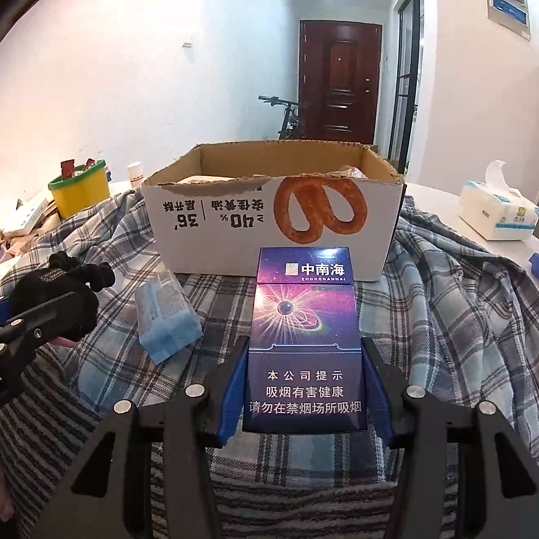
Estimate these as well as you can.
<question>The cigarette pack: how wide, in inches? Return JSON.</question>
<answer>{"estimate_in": 1.9}</answer>
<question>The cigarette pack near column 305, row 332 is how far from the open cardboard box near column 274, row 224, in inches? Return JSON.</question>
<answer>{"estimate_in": 4.2}</answer>
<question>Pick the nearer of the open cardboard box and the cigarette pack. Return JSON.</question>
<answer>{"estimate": "cigarette pack"}</answer>
